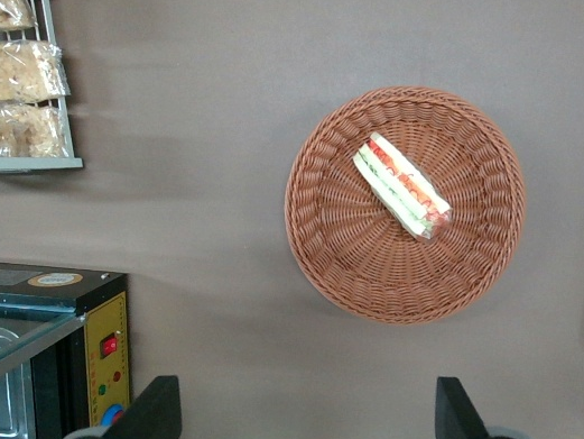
(1) If the hand sits mid-frame, which side of it, left or right, has less room to spare because of the sandwich at pixel [400, 185]?
Solution: right
(2) After turning the image 90 degrees counterclockwise, is the black oven-like appliance at pixel [49, 350] above or below the sandwich at pixel [400, 185]?
Solution: below
(3) If objects in the photo were listed from top to bottom, which of the sandwich at pixel [400, 185] or the black oven-like appliance at pixel [49, 350] would come earlier?
Solution: the sandwich
